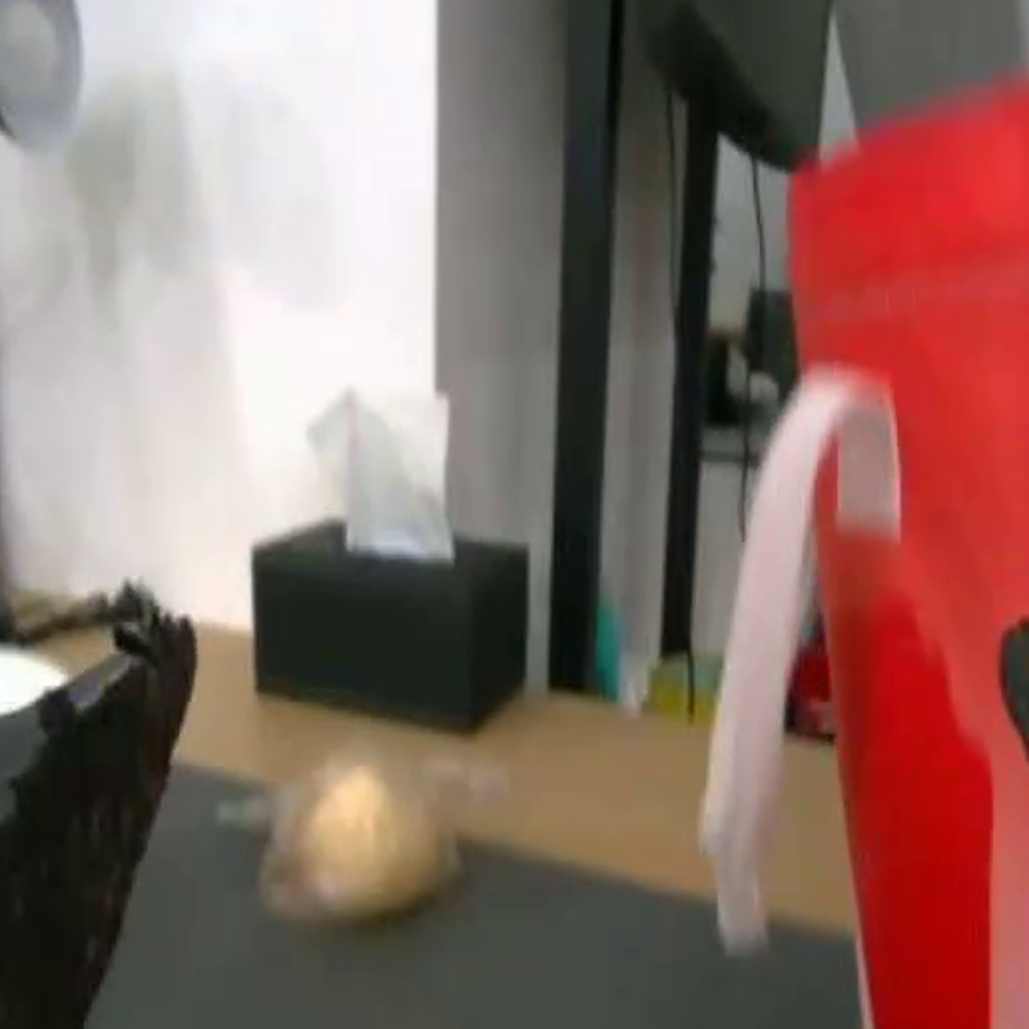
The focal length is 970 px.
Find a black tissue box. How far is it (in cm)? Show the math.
Position in the image: (417, 641)
Edges: (254, 606), (524, 643)
Size in the image = sqrt((524 - 254)^2 + (643 - 606)^2) = 273 px
Physical size: about 22.8 cm
Depth = focal length * physical size / size in the image = 970 * 22.8 / 273 = 81.0 cm
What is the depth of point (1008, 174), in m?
0.175
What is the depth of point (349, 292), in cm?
87.9
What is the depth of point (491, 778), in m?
0.705
